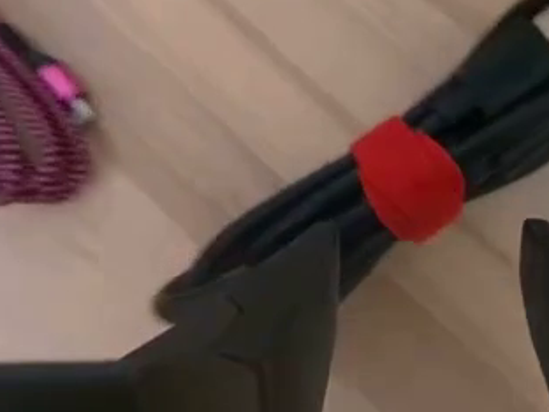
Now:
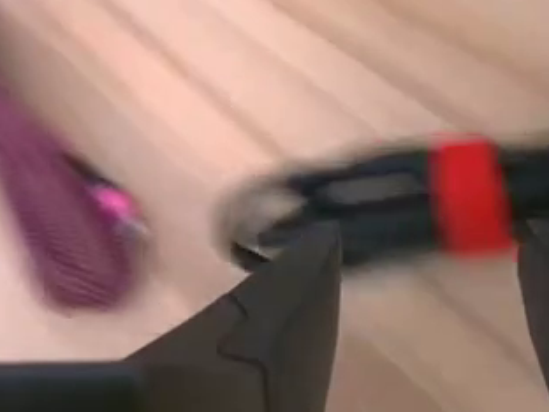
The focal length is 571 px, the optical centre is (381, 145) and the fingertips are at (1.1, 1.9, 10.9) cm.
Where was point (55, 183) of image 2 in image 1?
out of view
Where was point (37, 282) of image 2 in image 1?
out of view
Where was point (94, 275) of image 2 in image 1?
[39, 166]
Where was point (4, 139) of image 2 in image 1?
out of view
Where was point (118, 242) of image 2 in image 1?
[66, 127]
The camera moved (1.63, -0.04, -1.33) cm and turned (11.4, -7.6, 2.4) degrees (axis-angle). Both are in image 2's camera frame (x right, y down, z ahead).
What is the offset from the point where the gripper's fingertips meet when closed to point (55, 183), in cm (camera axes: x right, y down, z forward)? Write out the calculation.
Same point in image 1: out of view, so can't triangulate
Depth by eye ≈ 17.8 cm
Right of the camera = (x - centre x) · depth / focal length = (55 - 381) · 17.8 / 571 = -10.2 cm
Down from the camera = (y - centre y) · depth / focal length = (183 - 145) · 17.8 / 571 = 1.2 cm
From the fingertips = (right, down, depth) - fingertips = (-10.2, 1.2, 17.8) - (1.1, 1.9, 10.9) = (-11.3, -0.7, 6.9) cm
Is that point where the fingertips would close? no
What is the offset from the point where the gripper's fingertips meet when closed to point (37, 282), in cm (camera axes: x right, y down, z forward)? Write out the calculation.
Same point in image 1: out of view, so can't triangulate
Depth by eye ≈ 16.9 cm
Right of the camera = (x - centre x) · depth / focal length = (37 - 381) · 16.9 / 571 = -10.2 cm
Down from the camera = (y - centre y) · depth / focal length = (282 - 145) · 16.9 / 571 = 4.1 cm
From the fingertips = (right, down, depth) - fingertips = (-10.2, 4.1, 16.9) - (1.1, 1.9, 10.9) = (-11.3, 2.2, 6.0) cm
Is that point where the fingertips would close? no
